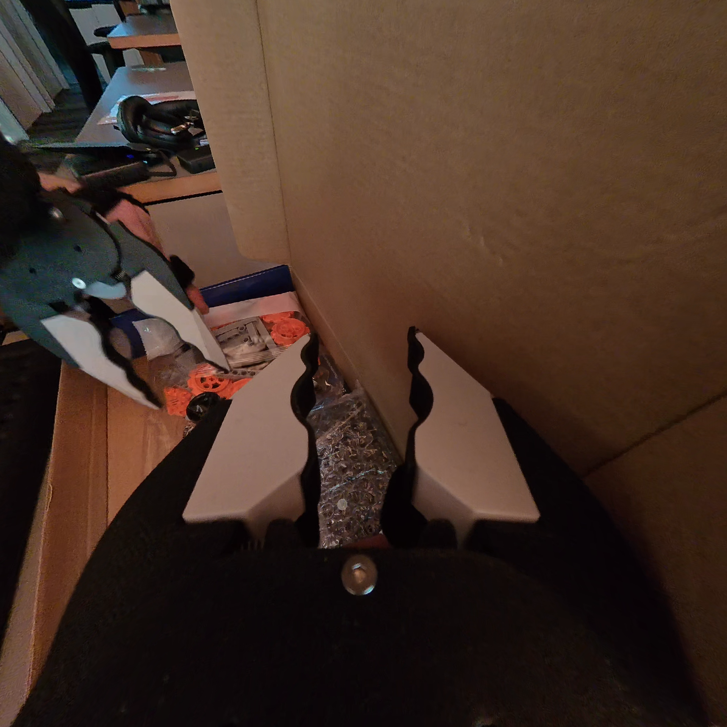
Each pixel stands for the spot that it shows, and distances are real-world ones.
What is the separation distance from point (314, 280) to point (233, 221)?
101 millimetres

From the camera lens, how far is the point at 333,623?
44 millimetres

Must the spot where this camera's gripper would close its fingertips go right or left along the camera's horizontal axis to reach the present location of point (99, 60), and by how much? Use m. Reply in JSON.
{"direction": "left", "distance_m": 3.025}

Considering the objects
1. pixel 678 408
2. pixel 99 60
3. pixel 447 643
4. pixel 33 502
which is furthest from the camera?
pixel 99 60

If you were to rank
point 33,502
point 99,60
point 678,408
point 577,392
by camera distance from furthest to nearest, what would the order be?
point 99,60, point 33,502, point 577,392, point 678,408

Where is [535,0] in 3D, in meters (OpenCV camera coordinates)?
(0.036, -0.076, 0.064)

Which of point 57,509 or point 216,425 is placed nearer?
point 216,425

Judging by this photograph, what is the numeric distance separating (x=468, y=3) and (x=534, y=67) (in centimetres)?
2.9

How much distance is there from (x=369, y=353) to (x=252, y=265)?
305mm

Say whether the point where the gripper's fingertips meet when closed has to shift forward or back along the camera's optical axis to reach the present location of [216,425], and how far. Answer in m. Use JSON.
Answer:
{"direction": "back", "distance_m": 0.070}

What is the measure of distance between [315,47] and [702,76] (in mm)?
163

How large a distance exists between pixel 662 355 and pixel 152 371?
0.381 m

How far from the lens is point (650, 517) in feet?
0.233

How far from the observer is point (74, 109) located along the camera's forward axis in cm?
349.0

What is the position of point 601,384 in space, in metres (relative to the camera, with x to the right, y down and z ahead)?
(0.061, 0.005, 0.078)

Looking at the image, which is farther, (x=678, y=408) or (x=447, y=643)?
(x=678, y=408)

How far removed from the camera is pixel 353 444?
9.12 inches

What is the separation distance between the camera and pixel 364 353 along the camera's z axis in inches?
9.04

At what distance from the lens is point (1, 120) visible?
2792 millimetres

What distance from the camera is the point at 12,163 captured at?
168 mm

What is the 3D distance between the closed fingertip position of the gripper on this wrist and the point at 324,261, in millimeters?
112

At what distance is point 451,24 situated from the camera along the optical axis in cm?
8.3

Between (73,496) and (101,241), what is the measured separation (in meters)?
0.177

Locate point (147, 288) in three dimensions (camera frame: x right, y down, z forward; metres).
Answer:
(-0.159, -0.055, 0.225)

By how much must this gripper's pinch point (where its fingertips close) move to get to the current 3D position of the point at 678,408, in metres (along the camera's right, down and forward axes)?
(0.065, 0.024, -0.089)

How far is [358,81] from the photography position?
12.7 cm

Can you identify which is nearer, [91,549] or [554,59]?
[554,59]
